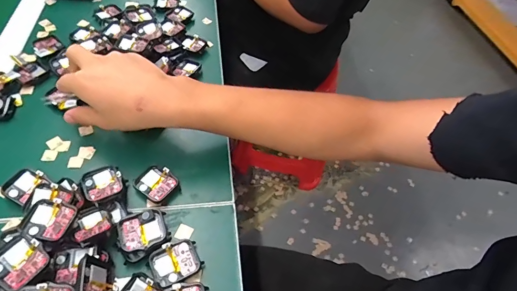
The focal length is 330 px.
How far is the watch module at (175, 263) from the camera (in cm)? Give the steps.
Endpoints: (151, 273), (197, 253)
True size ~ 4.7 cm
Apparent size = sqrt((197 - 151)**2 + (273 - 253)**2) = 50 px
Distance from the camera = focal length * true size / apparent size = 330 * 4.7 / 50 = 31.0 cm
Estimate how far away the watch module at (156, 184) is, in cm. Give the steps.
Endpoints: (142, 194), (169, 169)
True size ~ 4.1 cm
Apparent size = sqrt((169 - 142)**2 + (194 - 169)**2) = 37 px
Distance from the camera = focal length * true size / apparent size = 330 * 4.1 / 37 = 36.6 cm
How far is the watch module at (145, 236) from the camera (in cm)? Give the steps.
Endpoints: (117, 245), (166, 226)
True size ~ 5.2 cm
Apparent size = sqrt((166 - 117)**2 + (245 - 226)**2) = 53 px
Distance from the camera = focal length * true size / apparent size = 330 * 5.2 / 53 = 32.4 cm
